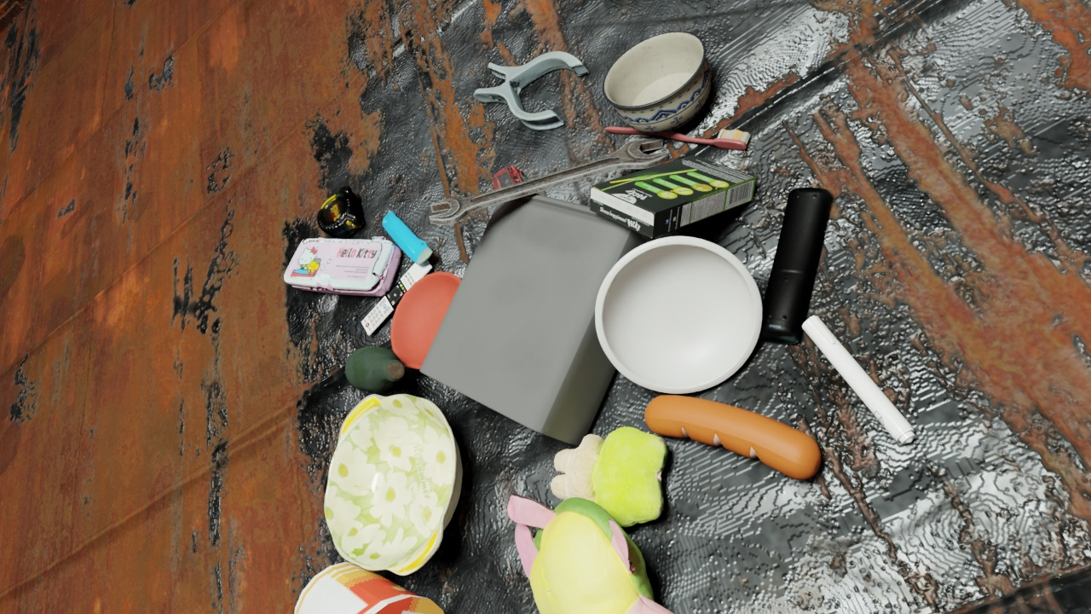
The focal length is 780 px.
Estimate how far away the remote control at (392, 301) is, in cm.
101.2
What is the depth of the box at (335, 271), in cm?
107.4
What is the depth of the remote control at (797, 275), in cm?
72.0
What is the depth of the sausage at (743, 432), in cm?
68.8
